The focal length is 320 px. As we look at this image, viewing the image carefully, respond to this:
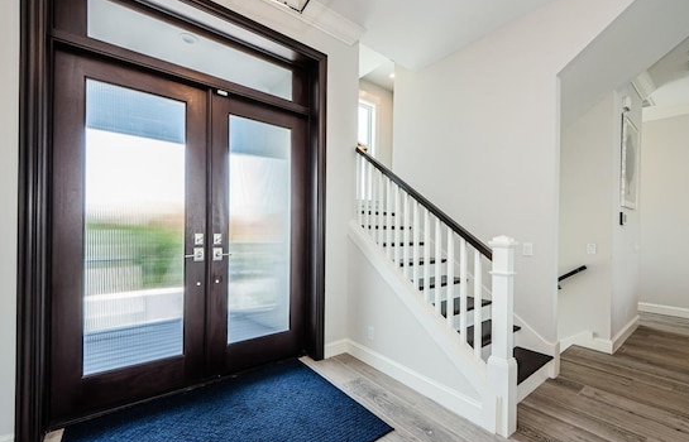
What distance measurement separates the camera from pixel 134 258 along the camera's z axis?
6.68ft

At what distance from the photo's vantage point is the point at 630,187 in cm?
399

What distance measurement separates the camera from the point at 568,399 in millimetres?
2371

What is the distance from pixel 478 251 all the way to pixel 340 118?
5.71 feet

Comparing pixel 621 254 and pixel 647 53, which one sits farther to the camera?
pixel 621 254

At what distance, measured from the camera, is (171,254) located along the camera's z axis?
2182 millimetres

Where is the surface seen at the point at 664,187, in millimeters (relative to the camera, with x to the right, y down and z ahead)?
(4873, -502, 5033)

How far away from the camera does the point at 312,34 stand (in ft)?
9.30

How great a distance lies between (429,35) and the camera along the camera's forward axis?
3257mm

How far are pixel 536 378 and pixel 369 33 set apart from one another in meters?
3.42

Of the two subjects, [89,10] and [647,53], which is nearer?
[89,10]

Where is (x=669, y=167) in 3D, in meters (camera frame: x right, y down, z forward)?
(4.91, -0.80, 5.00)

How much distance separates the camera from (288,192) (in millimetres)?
2813

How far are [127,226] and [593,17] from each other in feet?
12.4

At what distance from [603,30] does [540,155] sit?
99 centimetres

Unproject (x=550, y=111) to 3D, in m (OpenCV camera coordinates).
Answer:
(1.74, -0.92, 2.78)

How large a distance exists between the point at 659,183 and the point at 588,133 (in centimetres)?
264

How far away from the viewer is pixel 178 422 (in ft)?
6.14

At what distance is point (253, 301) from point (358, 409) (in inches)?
45.7

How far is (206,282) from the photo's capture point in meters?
2.33

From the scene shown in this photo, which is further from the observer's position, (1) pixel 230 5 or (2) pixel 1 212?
(1) pixel 230 5

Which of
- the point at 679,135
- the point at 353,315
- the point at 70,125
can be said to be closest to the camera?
the point at 70,125

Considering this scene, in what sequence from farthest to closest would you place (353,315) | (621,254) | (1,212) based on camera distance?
(621,254) > (353,315) > (1,212)
